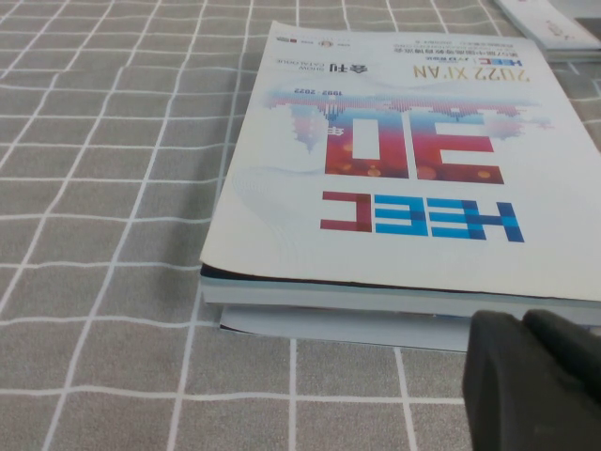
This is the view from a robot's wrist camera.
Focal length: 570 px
Looking at the large white HEEC book at <405, 160> and point <44, 185>, the one further back is point <44, 185>.
The depth at point <399, 160> is twelve inches.
From the look of it, point <476, 143> is thirteen inches from the camera.
Along the viewing axis, point <175, 20> lies beyond point <230, 175> by nine inches.
Of the two, point <75, 23> and point <155, 129>, the farther is point <75, 23>.
The segment joining point <230, 175> and point <44, 185> has a length of five inches.
Point <399, 160> and point <75, 23> are sixteen inches apart.
